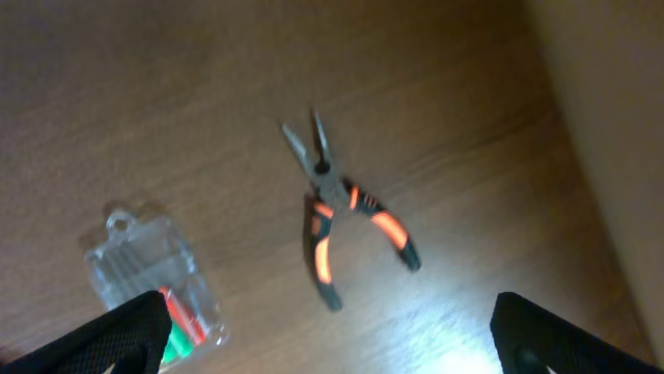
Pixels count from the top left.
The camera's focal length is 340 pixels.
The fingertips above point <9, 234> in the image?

No.

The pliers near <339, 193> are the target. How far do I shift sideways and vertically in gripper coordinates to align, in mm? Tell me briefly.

Go 8 mm right and 52 mm down.

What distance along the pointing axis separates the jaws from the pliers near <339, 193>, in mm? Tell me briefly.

Something like 181 mm.

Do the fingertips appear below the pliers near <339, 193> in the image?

Yes.

